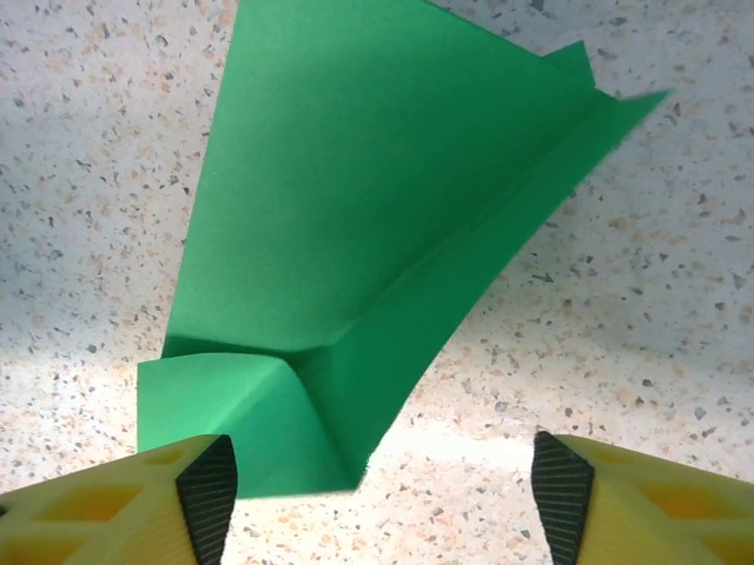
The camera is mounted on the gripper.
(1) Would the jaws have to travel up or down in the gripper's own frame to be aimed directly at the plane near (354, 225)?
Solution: up
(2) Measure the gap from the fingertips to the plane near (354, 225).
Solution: roughly 61 mm
